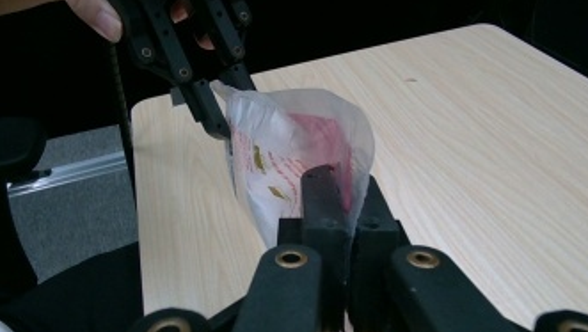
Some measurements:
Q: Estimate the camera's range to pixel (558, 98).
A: 48.1 cm
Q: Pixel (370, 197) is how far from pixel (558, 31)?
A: 160.2 cm
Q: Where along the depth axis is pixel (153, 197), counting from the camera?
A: 40.7 cm
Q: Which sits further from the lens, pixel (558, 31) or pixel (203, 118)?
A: Pixel (558, 31)
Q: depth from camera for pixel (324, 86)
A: 53.7 cm
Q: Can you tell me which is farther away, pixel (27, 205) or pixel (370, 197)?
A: Pixel (27, 205)
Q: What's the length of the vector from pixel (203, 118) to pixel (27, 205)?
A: 129.8 cm
